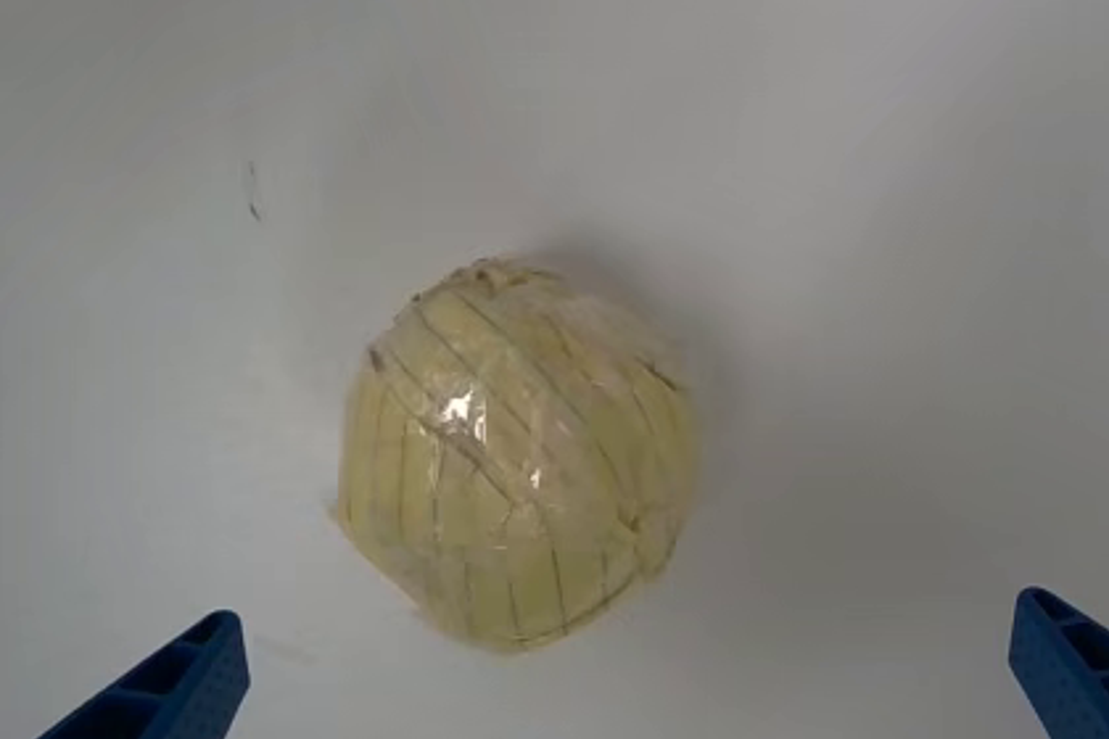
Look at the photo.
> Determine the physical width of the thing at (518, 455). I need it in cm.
~6.4 cm
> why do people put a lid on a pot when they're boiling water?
a lid traps the heat and steam, so the water boils faster.
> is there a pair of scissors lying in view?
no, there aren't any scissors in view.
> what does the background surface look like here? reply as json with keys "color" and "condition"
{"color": "white or light grey", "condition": "mostly plain, with a small dark mark and some faint smudges"}
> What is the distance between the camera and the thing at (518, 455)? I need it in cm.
~16.6 cm
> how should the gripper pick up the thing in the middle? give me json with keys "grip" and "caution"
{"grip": "close the jaws around opposite sides near its widest part", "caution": "squeeze gently so the shiny wrapping doesn't tear or slip"}
